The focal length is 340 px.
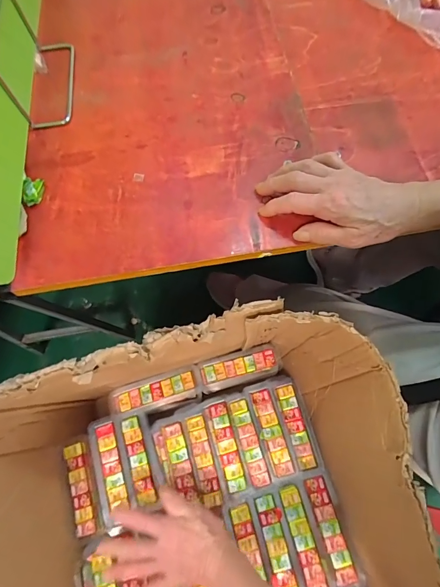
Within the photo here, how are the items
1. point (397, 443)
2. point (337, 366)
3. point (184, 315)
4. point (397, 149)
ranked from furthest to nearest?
point (184, 315), point (337, 366), point (397, 149), point (397, 443)

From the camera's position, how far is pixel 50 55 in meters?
0.466

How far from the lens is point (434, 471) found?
0.412 m

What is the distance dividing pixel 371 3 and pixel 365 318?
45.7 centimetres

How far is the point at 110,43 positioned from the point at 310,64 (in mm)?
283

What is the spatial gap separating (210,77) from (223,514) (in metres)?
0.594

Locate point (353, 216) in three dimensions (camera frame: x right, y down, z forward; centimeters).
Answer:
(12.5, -7.3, 31.3)

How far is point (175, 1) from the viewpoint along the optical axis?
0.478m

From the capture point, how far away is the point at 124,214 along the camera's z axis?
0.372 m

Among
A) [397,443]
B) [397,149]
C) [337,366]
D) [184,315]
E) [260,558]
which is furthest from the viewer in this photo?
[184,315]

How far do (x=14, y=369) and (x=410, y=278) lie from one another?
3.716ft

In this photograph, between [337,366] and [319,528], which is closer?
[337,366]

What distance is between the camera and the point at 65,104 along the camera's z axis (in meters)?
0.429

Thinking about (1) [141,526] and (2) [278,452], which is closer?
(1) [141,526]

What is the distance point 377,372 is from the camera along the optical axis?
1.149 ft

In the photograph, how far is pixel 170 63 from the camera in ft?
1.457

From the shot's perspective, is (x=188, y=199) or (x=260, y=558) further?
(x=260, y=558)

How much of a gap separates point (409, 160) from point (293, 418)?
1.306 feet

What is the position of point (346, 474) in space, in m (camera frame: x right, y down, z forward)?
(0.163, 0.230, 0.449)

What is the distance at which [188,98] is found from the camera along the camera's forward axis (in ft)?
1.390

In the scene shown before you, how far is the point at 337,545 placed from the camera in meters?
0.469

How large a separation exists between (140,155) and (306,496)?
19.93 inches

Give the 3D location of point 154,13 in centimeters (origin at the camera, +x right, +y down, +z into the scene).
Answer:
(-9.7, -41.3, 48.2)
